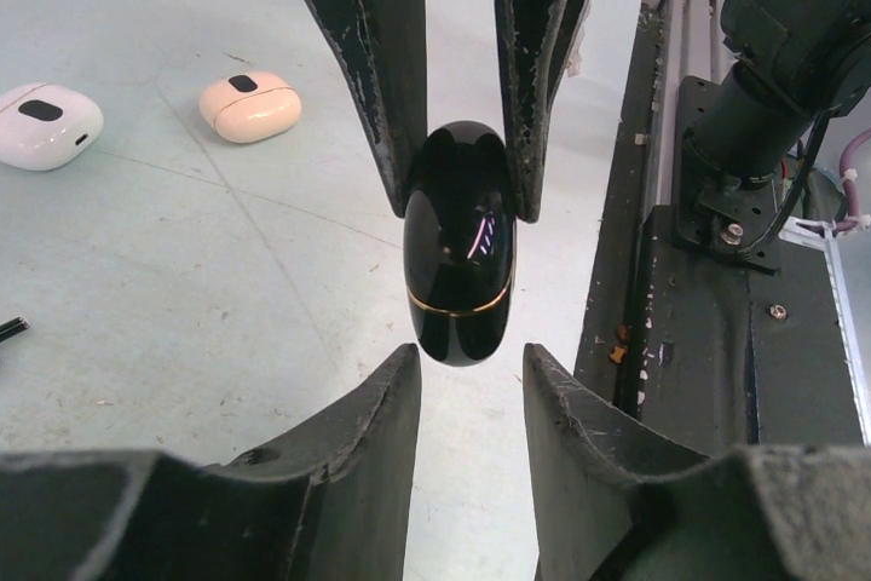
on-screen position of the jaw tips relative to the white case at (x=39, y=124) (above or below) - below
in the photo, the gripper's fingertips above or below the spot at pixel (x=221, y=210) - below
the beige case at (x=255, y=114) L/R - left
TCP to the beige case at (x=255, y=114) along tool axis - 187 mm
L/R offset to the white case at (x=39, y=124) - left by 216 mm
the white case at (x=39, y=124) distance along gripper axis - 149 mm
